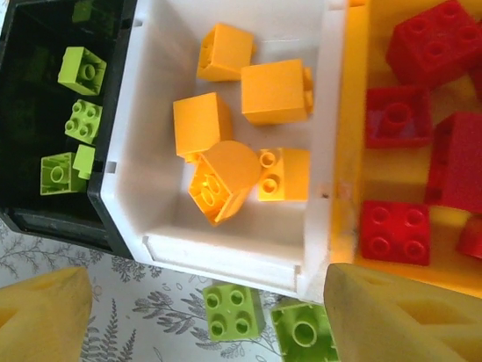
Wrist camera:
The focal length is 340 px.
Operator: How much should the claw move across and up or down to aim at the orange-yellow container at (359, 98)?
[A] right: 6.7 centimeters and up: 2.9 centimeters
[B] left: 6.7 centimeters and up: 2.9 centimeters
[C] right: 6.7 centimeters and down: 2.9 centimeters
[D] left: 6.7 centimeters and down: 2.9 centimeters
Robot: [A]
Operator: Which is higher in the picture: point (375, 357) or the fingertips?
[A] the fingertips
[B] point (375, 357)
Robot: [A]
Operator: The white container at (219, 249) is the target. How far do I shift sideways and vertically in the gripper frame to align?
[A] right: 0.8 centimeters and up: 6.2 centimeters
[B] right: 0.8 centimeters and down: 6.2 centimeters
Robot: [B]
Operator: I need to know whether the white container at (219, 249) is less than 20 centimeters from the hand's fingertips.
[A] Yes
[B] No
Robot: [A]
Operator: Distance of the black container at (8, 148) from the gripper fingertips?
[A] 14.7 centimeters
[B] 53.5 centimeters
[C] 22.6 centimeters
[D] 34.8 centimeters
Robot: [C]
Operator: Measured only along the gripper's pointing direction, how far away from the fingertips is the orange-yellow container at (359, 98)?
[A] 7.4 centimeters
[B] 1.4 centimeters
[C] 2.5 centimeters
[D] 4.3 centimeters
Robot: [A]
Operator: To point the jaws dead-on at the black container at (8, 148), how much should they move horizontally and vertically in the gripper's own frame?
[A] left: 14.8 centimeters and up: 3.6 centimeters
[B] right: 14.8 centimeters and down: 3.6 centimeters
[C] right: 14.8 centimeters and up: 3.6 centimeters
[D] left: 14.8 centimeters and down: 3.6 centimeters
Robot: [D]
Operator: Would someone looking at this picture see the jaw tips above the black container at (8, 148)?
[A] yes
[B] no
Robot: [B]
